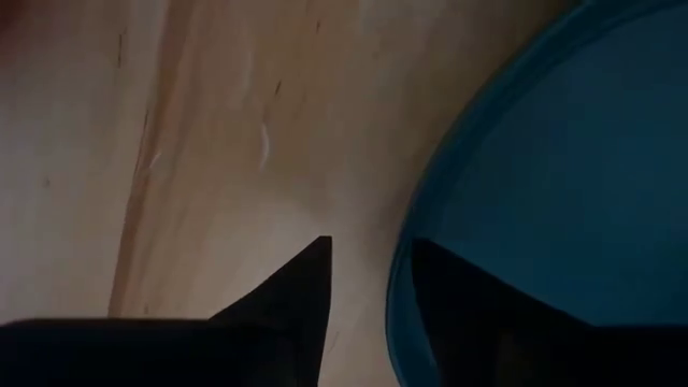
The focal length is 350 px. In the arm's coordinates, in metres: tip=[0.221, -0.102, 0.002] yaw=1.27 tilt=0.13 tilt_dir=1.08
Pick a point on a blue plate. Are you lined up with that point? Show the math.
Blue plate: pixel (553, 191)
Spot straight below the gripper: (368, 232)
Error right in the picture ~ 0.063 m
Error up in the picture ~ 0.015 m
Picture right, in the arm's axes = (cos(yaw), sin(yaw)) = (cos(1.27), sin(1.27)) = (0.296, 0.955)
Picture up, in the arm's axes = (-sin(yaw), cos(yaw)) = (-0.955, 0.296)
Move = error right * picture right + error up * picture up = 0.063 * (0.296, 0.955) + 0.015 * (-0.955, 0.296) = (0.004, 0.065) m
New position = tip + move = (0.221, -0.102) + (0.004, 0.065) = (0.225, -0.037) m
Length of the move = sqrt(0.004**2 + 0.065**2) = 0.065 m
Lined up (within 0.02 m)? 0.065 >= 0.02, so no
